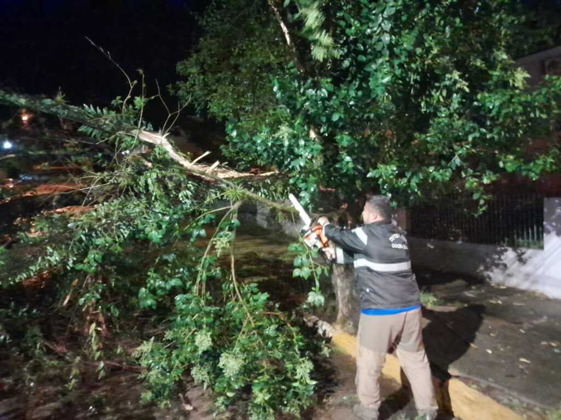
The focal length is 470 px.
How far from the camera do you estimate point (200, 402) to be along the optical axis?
4.35 metres

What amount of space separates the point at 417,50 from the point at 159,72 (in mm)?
8398

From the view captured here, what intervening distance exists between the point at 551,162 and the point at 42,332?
5.98 m

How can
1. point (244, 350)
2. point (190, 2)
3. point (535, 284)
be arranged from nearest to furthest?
point (244, 350)
point (535, 284)
point (190, 2)

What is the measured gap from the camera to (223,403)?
401 cm

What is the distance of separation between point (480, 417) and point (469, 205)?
497 cm

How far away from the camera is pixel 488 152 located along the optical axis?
5094mm

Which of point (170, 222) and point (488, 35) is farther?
point (488, 35)

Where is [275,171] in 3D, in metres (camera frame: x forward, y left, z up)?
(5.25, 0.06, 0.43)

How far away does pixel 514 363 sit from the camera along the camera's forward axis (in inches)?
176

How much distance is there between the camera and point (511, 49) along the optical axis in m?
6.09

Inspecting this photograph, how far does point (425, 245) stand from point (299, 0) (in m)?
6.00

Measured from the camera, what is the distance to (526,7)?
662 cm

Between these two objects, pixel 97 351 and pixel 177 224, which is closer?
pixel 177 224

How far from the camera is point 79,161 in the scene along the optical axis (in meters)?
5.45

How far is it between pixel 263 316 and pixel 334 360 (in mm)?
1347

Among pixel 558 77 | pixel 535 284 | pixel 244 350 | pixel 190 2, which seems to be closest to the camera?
pixel 244 350

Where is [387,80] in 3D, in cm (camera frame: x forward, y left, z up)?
(398, -90, 110)

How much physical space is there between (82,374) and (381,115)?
13.3 ft

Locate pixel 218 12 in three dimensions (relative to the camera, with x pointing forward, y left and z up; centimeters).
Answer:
(692, 92, 291)

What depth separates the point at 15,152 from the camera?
543 cm

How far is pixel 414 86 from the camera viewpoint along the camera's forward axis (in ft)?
16.1
